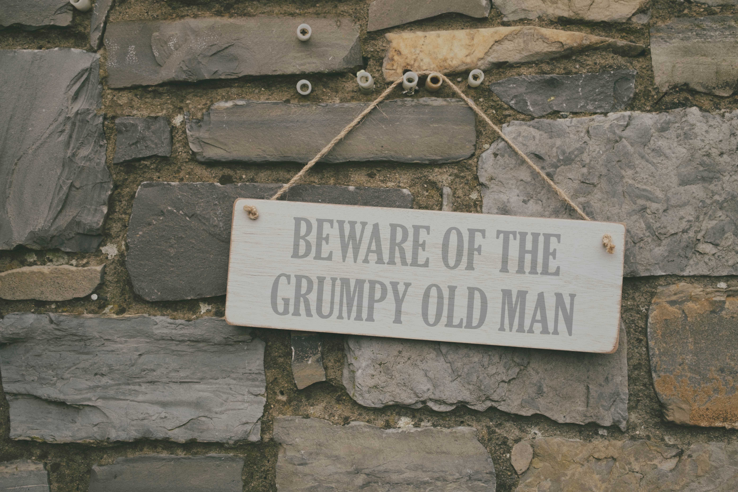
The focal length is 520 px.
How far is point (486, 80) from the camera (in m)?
0.415
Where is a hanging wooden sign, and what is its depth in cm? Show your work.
Position in the image: (426, 275)
Opposite edges: (229, 263), (618, 290)
Span in pixels = sqrt((618 - 229)**2 + (290 - 263)**2) = 390 px
Physical span ~ 29.1 cm
Distance from the camera = focal length * physical span / span in pixels = 520 * 29.1 / 390 = 38.8 cm
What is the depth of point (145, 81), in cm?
42.1
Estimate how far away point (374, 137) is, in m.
0.411
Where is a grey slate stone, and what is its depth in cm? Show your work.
Position in the image: (205, 226)
Opposite edges: (128, 255), (407, 191)
Span in pixels = sqrt((407 - 128)**2 + (255 - 191)**2) = 286 px
Physical span ~ 22.6 cm
Distance from the camera = focal length * physical span / span in pixels = 520 * 22.6 / 286 = 41.1 cm
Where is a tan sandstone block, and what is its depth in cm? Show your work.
Position in the image: (488, 48)
Opposite edges: (384, 57), (641, 46)
Span in pixels = sqrt((641 - 384)**2 + (57 - 46)**2) = 257 px
Physical span ~ 20.2 cm
Distance from the camera = focal length * physical span / span in pixels = 520 * 20.2 / 257 = 40.9 cm
